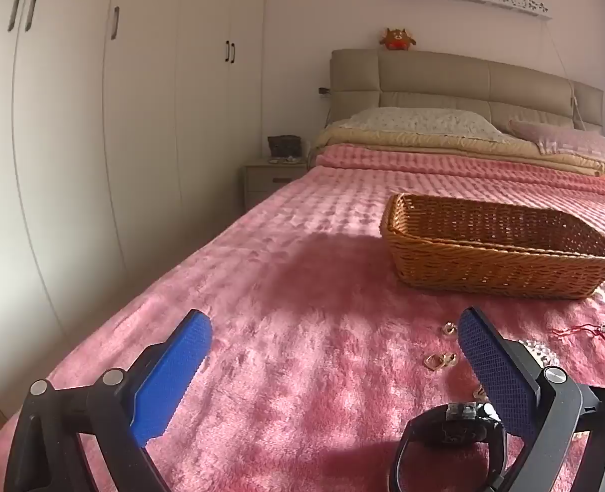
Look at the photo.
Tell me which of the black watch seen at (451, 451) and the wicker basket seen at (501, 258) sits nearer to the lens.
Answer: Going with the black watch.
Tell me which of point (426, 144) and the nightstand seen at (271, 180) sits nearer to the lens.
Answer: Going with point (426, 144).
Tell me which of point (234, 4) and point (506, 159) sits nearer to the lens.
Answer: Going with point (506, 159).
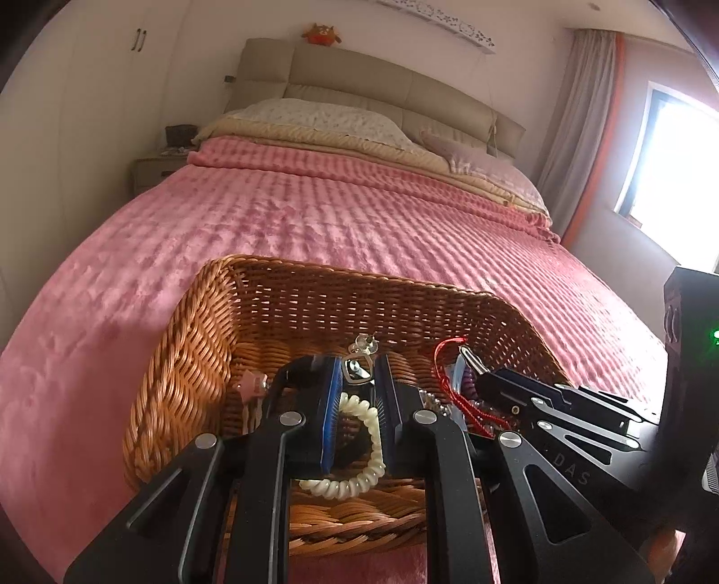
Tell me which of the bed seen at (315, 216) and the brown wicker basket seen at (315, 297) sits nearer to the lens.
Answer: Going with the brown wicker basket.
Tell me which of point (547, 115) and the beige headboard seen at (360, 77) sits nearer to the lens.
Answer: Going with the beige headboard seen at (360, 77).
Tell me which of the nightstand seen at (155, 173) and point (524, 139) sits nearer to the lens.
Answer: Going with the nightstand seen at (155, 173).
